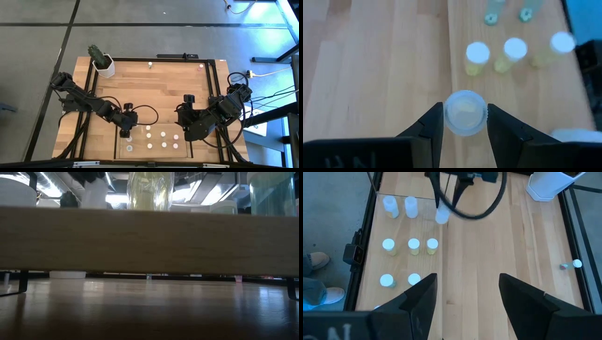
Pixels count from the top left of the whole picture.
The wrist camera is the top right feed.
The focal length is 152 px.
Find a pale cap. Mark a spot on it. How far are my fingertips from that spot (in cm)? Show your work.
Where the fingertips would meet: at (468, 111), depth ≈ 11.0 cm
Pale cap: at (463, 112), depth ≈ 10.2 cm
Ahead = object depth − fingertip depth = 10.2 − 11.0 = -0.8 cm
Right of the fingertips ≈ -0.3 cm
Down from the fingertips ≈ -0.1 cm
Total distance = √(ahead² + right² + down²) = √((-0.8)² + (-0.3)² + (-0.1)²) = 0.9 cm
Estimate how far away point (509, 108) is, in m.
0.220
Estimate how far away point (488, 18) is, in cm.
24.4
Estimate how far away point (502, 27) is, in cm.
25.1
